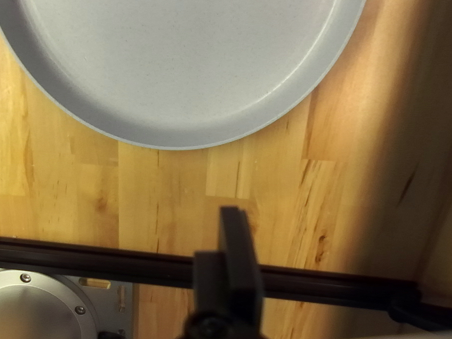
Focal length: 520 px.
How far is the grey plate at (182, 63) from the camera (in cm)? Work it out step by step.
Physical size ≈ 21.5 cm
Edge pixels: (19, 62), (335, 62)
Size in pixels = 335 - 19 = 316 px
Depth = focal length × physical size / size in pixels = 520 × 21.5 / 316 = 35.4 cm
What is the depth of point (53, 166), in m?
0.420
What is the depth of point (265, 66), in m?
0.362
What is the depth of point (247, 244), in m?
0.124
